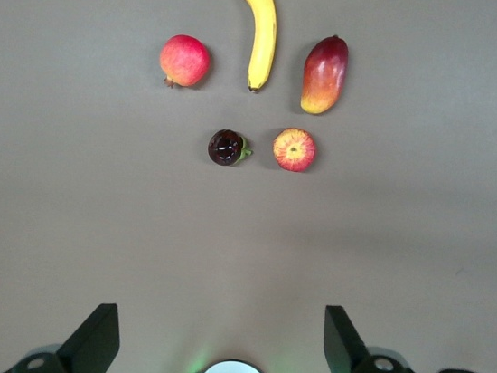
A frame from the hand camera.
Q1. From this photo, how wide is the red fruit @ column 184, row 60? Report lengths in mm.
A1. 79 mm, roughly.

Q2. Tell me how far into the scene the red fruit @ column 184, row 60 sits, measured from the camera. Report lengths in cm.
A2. Around 55 cm.

